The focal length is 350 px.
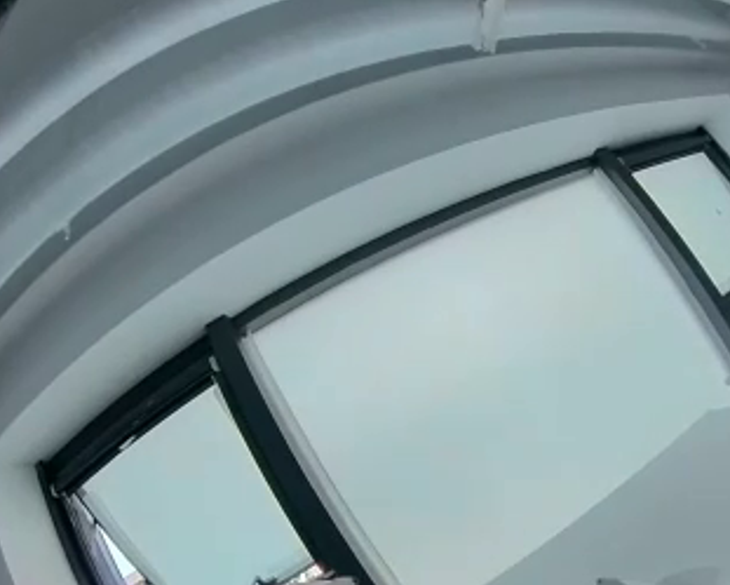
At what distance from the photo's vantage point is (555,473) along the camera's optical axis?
2.928ft

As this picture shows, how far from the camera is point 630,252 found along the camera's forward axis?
122.2 cm

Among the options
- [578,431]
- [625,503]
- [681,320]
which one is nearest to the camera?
[625,503]

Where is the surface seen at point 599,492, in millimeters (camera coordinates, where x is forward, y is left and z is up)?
(836, -737, -612)

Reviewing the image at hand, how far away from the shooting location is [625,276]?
1.176m

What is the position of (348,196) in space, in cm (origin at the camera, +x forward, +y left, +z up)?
(104.9, 4.9, 26.7)

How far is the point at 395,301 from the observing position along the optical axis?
1234 mm

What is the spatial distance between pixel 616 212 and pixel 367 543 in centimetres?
160.4

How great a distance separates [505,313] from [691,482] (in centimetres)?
83.0

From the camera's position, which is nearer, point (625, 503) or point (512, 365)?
point (625, 503)

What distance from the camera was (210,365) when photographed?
115.5 centimetres

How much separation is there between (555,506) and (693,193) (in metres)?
1.642

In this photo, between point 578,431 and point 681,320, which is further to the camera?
point 681,320

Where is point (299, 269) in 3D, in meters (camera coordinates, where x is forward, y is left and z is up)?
(1.213, 0.211, 0.077)

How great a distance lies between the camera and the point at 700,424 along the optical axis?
0.534 meters

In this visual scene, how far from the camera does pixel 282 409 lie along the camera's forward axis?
108.1 cm

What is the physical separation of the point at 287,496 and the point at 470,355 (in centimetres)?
71.0

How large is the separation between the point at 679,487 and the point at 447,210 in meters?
1.134

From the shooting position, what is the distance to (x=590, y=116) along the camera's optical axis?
1140mm

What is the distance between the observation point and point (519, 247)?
1276 mm

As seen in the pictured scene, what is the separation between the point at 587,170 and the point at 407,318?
1.043 metres

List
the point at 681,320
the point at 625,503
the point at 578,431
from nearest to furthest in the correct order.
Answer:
the point at 625,503 < the point at 578,431 < the point at 681,320

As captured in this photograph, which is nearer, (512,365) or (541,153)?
(512,365)
